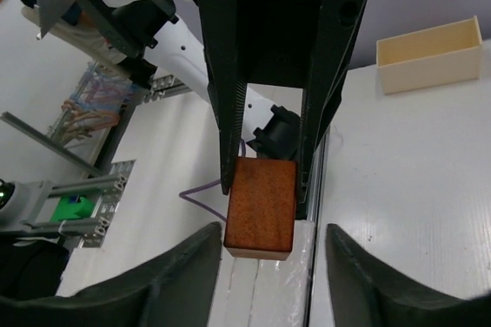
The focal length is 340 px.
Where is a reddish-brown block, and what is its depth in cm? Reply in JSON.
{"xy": [262, 208], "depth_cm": 14.9}
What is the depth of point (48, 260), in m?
0.87
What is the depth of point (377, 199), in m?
0.56
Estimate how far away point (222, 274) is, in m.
0.61
